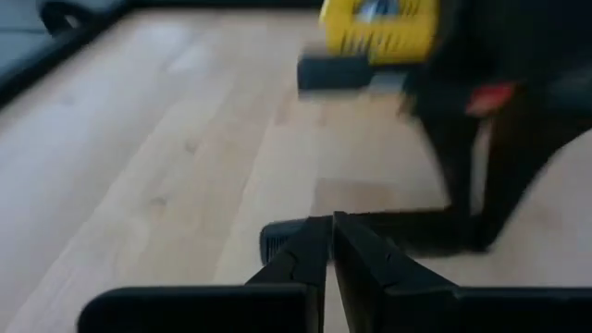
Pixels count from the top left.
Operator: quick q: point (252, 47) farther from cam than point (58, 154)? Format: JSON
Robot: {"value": true}
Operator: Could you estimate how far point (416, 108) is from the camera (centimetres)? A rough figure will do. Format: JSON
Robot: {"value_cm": 14}
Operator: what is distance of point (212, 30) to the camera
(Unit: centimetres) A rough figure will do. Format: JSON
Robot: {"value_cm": 38}
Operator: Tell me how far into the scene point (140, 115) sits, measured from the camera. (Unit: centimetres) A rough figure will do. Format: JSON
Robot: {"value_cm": 26}
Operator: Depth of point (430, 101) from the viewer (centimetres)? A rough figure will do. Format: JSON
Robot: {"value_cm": 13}
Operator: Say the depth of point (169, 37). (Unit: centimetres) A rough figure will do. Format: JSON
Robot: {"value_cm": 37}
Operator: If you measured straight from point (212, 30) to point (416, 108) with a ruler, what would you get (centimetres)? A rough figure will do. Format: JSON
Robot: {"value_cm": 33}
